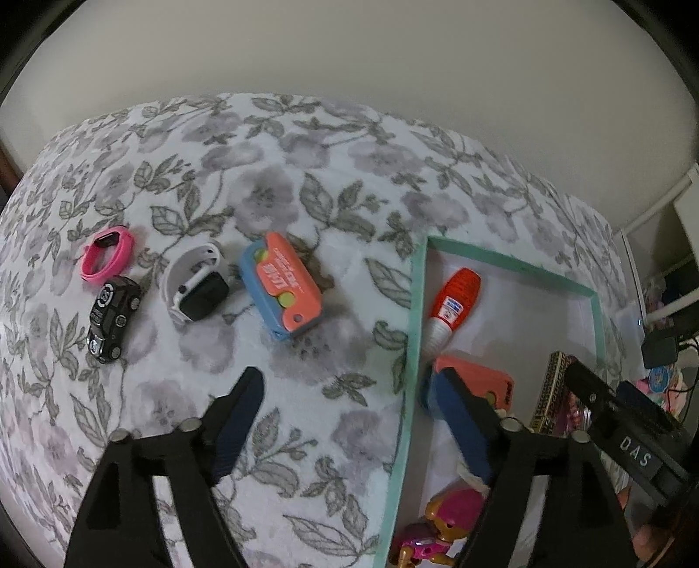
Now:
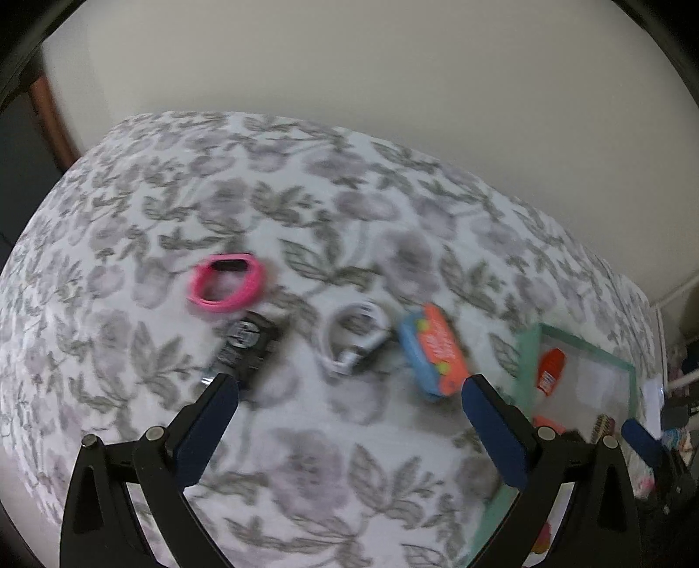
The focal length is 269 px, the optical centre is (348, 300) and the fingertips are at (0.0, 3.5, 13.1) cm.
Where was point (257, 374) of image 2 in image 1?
[125, 332]
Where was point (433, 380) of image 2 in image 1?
[274, 315]
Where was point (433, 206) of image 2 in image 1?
[304, 141]
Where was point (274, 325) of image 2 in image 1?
[134, 284]
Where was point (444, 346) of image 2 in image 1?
[285, 275]
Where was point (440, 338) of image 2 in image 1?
[280, 266]
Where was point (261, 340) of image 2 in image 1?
[116, 297]
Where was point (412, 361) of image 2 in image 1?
[253, 297]
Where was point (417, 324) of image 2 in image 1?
[255, 255]
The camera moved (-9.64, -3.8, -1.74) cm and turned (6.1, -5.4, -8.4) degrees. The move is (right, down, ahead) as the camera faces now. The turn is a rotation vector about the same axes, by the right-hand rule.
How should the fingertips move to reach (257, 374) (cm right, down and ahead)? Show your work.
In image 1: (125, 332)
Lens distortion: too large to triangulate
Depth ≈ 19.1 cm
Right of the camera ≈ -6.9 cm
Down from the camera ≈ 5.6 cm
From the fingertips = (right, down, depth) − fingertips = (-6.9, 5.6, 19.1) − (0.0, 3.5, 13.1) = (-6.9, 2.1, 6.0) cm
Between the fingers? no
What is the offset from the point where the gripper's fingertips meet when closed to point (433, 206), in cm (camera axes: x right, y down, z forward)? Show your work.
In image 1: (304, 141)
Lens distortion: too large to triangulate
Depth ≈ 28.2 cm
Right of the camera ≈ 9.6 cm
Down from the camera ≈ -10.7 cm
From the fingertips = (right, down, depth) − fingertips = (9.6, -10.7, 28.2) − (0.0, 3.5, 13.1) = (9.6, -14.2, 15.1) cm
Between the fingers? no
